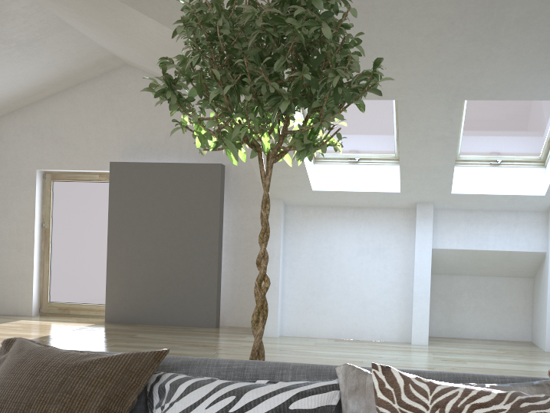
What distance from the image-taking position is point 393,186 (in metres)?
8.00

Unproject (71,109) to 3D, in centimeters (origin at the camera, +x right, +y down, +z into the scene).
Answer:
(-294, -139, 1031)

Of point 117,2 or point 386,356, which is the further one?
point 386,356

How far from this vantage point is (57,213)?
34.3 feet

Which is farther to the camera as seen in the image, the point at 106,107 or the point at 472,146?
the point at 106,107

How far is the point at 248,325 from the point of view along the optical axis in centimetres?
950

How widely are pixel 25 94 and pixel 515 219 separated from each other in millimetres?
6924

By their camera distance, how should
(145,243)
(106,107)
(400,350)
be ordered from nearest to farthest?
(400,350)
(145,243)
(106,107)

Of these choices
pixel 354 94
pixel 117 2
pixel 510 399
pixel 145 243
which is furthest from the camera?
pixel 145 243

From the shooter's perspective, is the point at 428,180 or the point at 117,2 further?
the point at 428,180

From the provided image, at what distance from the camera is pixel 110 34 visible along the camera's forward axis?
7.81m

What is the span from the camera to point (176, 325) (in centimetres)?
939

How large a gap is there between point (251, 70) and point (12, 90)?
8.40 m

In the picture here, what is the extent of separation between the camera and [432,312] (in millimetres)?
8974

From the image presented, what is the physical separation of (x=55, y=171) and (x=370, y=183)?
5009 millimetres

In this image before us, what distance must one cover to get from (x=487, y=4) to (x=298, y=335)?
476 cm

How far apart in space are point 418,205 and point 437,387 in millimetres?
6772

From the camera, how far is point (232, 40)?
8.36ft

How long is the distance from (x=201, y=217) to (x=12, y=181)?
3065mm

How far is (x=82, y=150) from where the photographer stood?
10223mm

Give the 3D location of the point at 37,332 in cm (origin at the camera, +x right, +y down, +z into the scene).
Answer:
(-282, 150, 824)

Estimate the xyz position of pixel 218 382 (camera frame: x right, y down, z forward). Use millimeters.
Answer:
(-151, 465, 1781)

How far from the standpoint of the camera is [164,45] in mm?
6911
